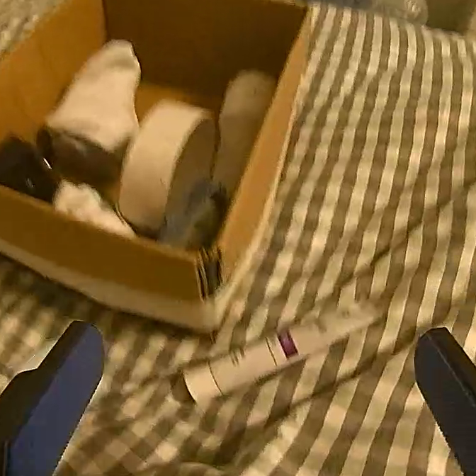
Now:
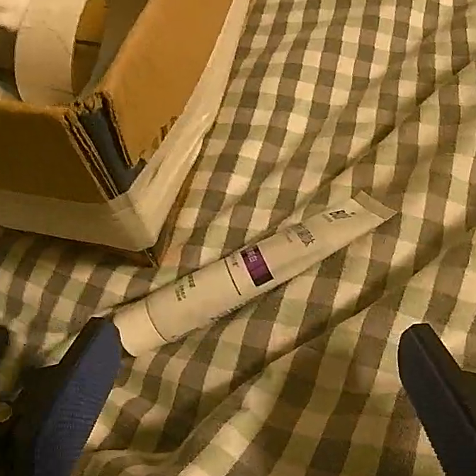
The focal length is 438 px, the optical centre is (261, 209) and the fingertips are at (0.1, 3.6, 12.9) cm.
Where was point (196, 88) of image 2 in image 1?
[256, 223]
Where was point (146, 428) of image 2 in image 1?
[206, 449]
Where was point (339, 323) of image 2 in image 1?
[342, 384]
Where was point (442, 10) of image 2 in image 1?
[436, 149]
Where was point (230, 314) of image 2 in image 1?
[267, 377]
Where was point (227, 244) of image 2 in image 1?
[265, 328]
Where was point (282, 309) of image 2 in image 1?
[303, 375]
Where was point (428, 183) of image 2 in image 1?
[409, 293]
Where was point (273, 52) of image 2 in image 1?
[303, 181]
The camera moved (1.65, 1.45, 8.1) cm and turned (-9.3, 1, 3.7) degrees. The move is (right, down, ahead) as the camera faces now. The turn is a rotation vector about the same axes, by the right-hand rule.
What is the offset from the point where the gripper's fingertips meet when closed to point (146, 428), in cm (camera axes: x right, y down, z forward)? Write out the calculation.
Same point in image 1: (206, 449)
Lens distortion: too large to triangulate
Estimated depth ≈ 14.1 cm
Right of the camera ≈ -4.1 cm
Down from the camera ≈ 8.0 cm
Offset = (right, down, depth) - fingertips = (-4.1, 8.0, 14.1) - (0.1, 3.6, 12.9) = (-4.2, 4.4, 1.2) cm
Would closing now pinch that exact spot? no
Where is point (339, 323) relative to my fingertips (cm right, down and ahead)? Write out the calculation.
Same point in image 1: (342, 384)
Lens distortion: too large to triangulate
Estimated depth ≈ 14.5 cm
Right of the camera ≈ 2.7 cm
Down from the camera ≈ 3.9 cm
Offset = (right, down, depth) - fingertips = (2.7, 3.9, 14.5) - (0.1, 3.6, 12.9) = (2.6, 0.3, 1.6) cm
Would closing now pinch that exact spot? maybe
